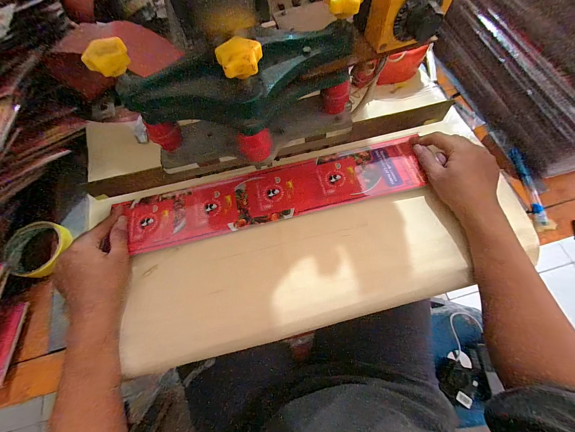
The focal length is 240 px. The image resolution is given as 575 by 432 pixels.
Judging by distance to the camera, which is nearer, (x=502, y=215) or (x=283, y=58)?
(x=283, y=58)

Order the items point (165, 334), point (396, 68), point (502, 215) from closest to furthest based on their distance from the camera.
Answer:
point (502, 215)
point (165, 334)
point (396, 68)

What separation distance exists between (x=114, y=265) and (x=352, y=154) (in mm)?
418

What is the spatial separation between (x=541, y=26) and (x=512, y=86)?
80 mm

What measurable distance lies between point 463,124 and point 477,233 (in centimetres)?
21.4

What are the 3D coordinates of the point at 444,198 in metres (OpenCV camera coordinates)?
(0.236, -0.026, 0.364)

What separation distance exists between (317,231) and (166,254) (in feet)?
0.776

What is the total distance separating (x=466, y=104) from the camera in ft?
1.511

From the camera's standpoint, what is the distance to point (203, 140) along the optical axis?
309mm

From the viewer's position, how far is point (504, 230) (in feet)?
1.076

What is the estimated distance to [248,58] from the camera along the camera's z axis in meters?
0.191

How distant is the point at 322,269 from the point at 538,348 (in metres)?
0.276

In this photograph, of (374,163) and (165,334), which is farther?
(374,163)

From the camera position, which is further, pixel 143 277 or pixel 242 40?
pixel 143 277

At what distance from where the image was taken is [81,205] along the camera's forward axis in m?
0.429

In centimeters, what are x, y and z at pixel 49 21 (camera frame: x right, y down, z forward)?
(-44.3, -36.2, 45.2)

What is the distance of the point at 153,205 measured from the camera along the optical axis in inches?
16.49

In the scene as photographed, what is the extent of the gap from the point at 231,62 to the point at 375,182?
290 mm

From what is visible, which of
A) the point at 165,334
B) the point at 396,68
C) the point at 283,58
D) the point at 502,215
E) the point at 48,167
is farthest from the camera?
the point at 396,68

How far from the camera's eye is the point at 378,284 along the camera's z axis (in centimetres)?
34.9

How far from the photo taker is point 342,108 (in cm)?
31.8

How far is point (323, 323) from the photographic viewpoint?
1.135ft

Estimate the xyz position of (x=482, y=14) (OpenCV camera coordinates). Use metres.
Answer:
(0.331, -0.342, 0.412)
